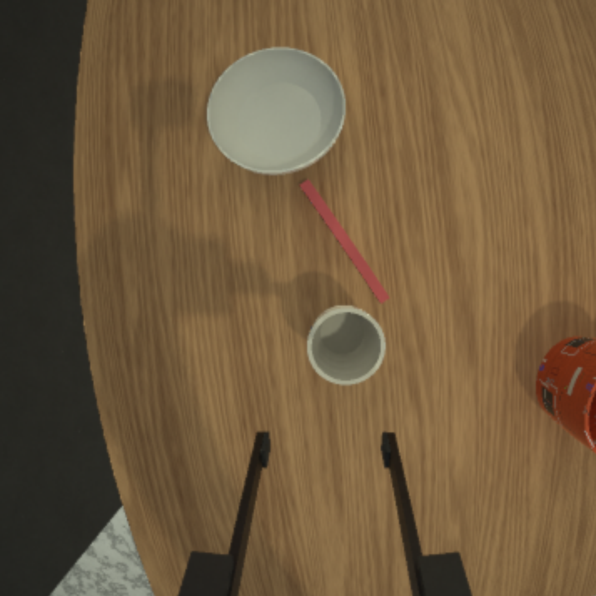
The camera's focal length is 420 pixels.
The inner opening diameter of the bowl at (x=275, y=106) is 11.0 centimetres.
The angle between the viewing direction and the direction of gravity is 5°.
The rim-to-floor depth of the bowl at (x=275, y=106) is 3.1 centimetres.
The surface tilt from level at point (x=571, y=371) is 88°.
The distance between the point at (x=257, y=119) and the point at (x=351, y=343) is 21.2 centimetres.
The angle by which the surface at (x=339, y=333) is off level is 0°.
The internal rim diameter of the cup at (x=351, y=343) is 4.8 centimetres.
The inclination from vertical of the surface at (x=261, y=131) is 90°.
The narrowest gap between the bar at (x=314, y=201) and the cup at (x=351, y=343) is 1.9 centimetres.
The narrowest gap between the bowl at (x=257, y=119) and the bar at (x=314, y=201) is 1.2 centimetres.
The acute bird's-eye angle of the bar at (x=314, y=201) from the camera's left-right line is 55°.
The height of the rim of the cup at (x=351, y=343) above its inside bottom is 6.4 centimetres.
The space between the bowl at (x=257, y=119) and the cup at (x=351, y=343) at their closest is 11.1 centimetres.
